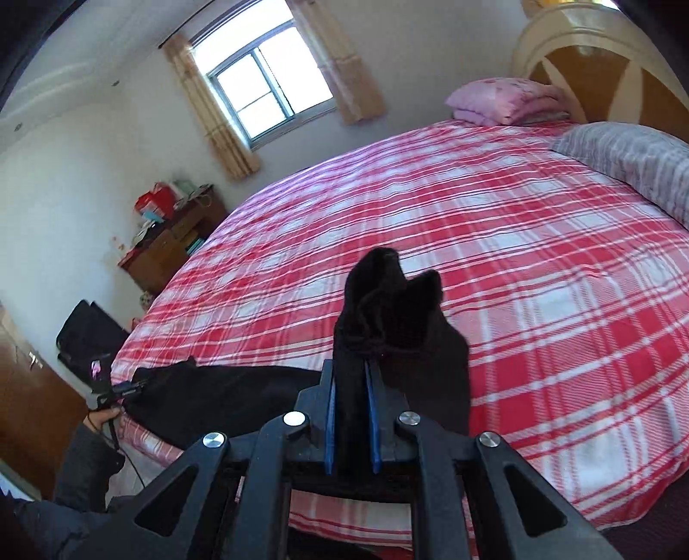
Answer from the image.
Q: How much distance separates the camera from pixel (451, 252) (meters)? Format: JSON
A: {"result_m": 0.381}
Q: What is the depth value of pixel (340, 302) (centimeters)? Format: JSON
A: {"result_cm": 41.1}
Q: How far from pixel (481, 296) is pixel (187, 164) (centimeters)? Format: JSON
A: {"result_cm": 313.0}
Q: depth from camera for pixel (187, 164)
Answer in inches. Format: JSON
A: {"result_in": 89.4}
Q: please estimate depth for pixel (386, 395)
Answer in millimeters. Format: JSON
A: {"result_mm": 91}
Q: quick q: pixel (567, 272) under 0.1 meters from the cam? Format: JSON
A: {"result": false}
